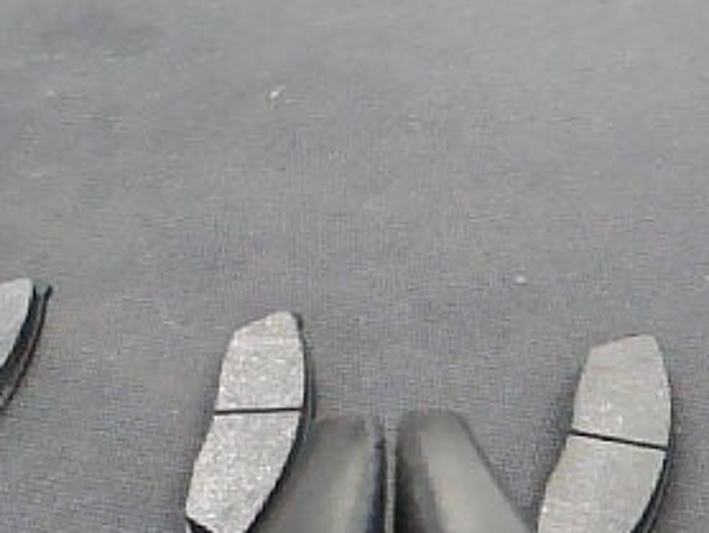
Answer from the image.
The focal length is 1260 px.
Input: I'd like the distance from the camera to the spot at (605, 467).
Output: Approximately 40.6 cm
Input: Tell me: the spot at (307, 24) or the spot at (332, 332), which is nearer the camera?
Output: The spot at (332, 332)
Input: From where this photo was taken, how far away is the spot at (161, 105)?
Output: Approximately 61.4 cm
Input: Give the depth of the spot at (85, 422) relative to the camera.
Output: Approximately 47.3 cm
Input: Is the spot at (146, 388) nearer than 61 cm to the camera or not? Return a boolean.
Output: True
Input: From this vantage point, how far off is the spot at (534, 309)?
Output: Approximately 47.9 cm
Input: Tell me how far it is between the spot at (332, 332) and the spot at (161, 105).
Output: Approximately 18.5 cm
